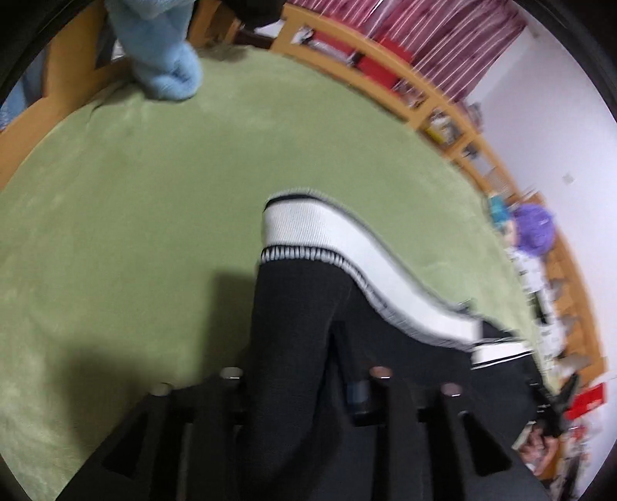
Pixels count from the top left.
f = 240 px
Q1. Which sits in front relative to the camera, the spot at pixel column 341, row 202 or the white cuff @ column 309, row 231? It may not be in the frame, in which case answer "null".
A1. the white cuff @ column 309, row 231

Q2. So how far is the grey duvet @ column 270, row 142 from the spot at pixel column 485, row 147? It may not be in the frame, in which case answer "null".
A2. null

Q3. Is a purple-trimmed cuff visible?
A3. nope

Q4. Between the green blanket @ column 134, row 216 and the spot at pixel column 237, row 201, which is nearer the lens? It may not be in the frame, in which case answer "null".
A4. the green blanket @ column 134, row 216

